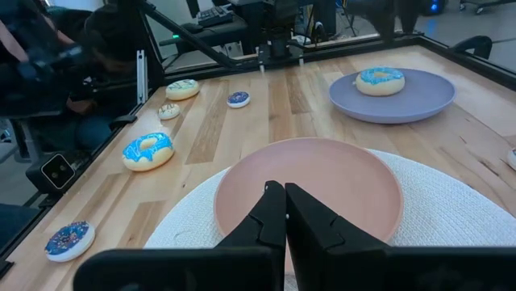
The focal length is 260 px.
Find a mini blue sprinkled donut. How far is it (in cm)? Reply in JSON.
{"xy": [149, 150], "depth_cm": 40.6}
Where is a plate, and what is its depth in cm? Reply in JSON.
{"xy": [425, 96], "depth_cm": 44.0}
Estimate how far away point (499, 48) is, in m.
2.260
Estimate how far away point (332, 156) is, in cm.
33.7
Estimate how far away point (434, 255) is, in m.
0.034
